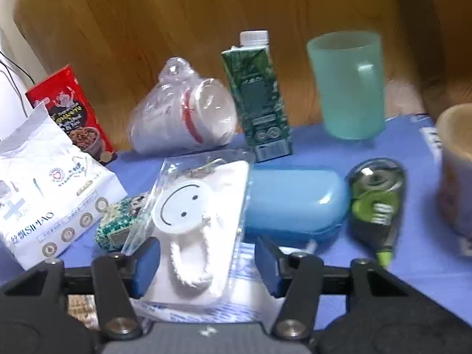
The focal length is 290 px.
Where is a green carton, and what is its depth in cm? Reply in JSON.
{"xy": [257, 97], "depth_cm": 26.3}
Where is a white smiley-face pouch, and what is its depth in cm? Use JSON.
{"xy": [198, 220], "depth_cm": 16.5}
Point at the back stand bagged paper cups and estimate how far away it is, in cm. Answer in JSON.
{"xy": [186, 116], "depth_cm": 34.3}
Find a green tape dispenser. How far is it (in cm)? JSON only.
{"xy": [377, 201], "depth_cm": 15.5}
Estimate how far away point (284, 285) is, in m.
0.090
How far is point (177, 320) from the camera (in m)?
0.140
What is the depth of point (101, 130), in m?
0.466
